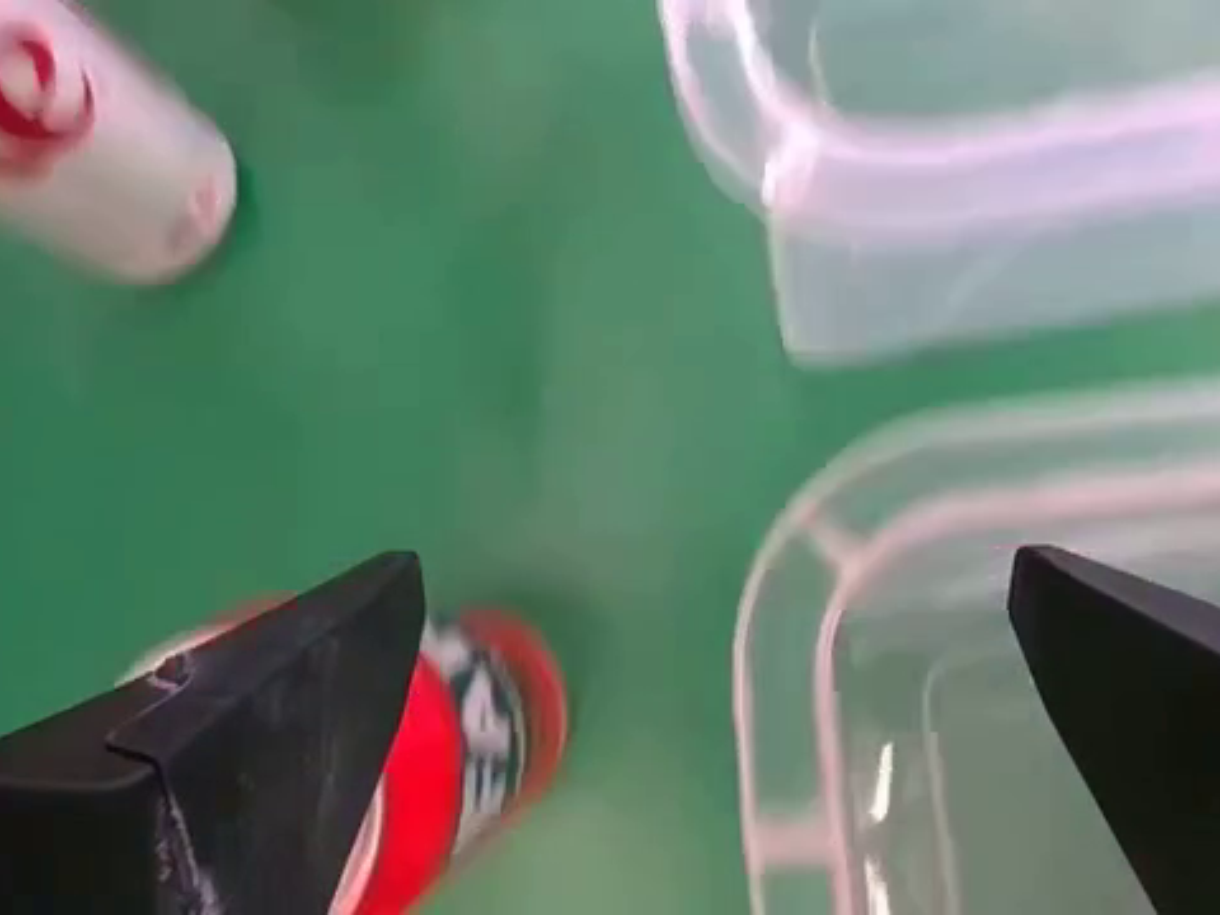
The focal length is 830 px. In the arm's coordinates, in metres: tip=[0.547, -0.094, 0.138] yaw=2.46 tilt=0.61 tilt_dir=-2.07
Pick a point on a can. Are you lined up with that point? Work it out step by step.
Can: pixel (6, 102)
Spot straight below the gripper: (761, 634)
Offset right in the image ≈ -0.193 m
Offset up in the image ≈ 0.135 m
Image right, in the arm's axes = (cos(yaw), sin(yaw)) = (cos(2.46), sin(2.46)) = (-0.777, 0.630)
Image up, in the arm's axes = (-sin(yaw), cos(yaw)) = (-0.630, -0.777)
Move = offset right · image right + offset up · image up = -0.193 · (-0.777, 0.630) + 0.135 · (-0.630, -0.777) = (0.065, -0.226) m
Target = tip + move = (0.547, -0.094) + (0.065, -0.226) = (0.612, -0.320) m
Distance to move = √(0.065² + (-0.226)²) = 0.235 m
Lined up (within 0.02 m)? 0.235 ≥ 0.02, so no
